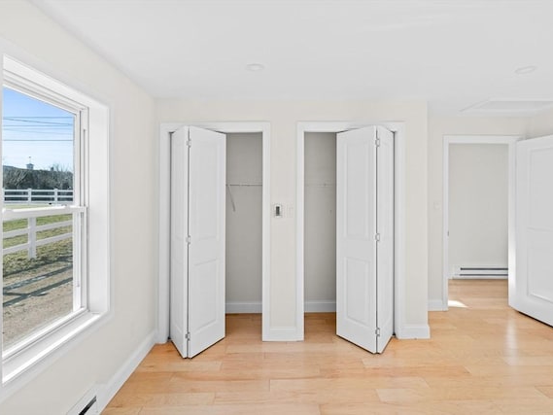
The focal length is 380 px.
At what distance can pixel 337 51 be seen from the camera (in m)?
2.54

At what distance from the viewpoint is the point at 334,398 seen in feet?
8.90

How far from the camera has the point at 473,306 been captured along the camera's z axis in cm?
485

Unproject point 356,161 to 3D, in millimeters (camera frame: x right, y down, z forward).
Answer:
(767, -439, 3635)

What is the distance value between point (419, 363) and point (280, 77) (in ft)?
8.84

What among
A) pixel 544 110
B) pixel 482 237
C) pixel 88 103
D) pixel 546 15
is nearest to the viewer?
pixel 546 15

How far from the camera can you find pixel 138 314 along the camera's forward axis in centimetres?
337

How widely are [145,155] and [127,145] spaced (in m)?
0.39

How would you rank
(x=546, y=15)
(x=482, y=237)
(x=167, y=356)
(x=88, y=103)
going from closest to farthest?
(x=546, y=15), (x=88, y=103), (x=167, y=356), (x=482, y=237)

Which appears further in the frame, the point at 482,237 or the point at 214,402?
the point at 482,237

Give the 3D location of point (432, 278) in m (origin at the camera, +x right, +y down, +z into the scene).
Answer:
(1.95, 0.88, 4.68)

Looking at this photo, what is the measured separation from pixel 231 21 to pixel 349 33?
69cm

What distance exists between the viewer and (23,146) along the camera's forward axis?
2.09 metres

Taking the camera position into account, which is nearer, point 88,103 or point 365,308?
point 88,103

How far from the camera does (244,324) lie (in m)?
4.33

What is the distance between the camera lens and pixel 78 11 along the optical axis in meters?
2.01

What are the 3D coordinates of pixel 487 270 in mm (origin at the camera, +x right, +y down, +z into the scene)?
(3552, 1063, 6317)

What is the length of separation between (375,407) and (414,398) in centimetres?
32

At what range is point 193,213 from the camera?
11.4ft

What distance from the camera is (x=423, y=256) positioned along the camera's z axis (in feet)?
12.6

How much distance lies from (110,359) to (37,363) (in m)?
0.90

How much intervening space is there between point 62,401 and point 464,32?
3.16 m

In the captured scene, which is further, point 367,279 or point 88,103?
point 367,279
